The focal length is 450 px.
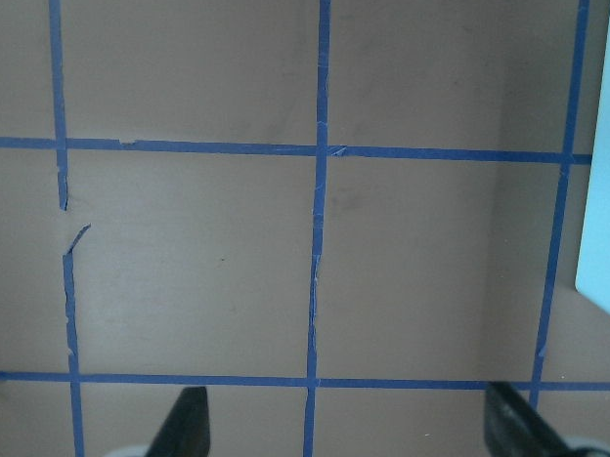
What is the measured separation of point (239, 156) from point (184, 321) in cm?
17.7

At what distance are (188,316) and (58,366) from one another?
5.81 inches

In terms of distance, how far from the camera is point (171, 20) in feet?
1.35

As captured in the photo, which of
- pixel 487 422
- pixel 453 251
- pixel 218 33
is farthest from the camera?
pixel 453 251

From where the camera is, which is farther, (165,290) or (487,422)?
(165,290)

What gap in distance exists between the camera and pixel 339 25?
41.3cm

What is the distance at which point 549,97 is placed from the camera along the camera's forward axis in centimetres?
42.6

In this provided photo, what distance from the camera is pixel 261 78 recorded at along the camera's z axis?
422mm

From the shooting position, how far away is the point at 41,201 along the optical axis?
0.44 metres

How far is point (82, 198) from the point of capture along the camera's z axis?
1.447 ft

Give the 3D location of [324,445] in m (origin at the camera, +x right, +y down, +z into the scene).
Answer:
(0.021, 0.236, 0.493)

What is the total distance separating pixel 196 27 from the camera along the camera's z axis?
41.3cm

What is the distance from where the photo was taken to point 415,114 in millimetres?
428

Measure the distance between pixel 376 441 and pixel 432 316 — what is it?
0.503ft

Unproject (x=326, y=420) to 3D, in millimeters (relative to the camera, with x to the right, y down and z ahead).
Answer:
(24, 206, 487)

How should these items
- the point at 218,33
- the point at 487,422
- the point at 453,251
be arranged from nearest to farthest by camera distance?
1. the point at 487,422
2. the point at 218,33
3. the point at 453,251

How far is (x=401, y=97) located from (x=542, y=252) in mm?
211

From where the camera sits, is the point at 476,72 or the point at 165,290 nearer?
the point at 476,72

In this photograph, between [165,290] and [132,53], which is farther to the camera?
[165,290]

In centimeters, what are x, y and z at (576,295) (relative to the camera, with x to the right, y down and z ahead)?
(27.9, 6.9, 46.3)

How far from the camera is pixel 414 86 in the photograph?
0.42 metres

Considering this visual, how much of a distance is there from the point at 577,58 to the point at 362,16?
0.672 ft

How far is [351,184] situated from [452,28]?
168 mm
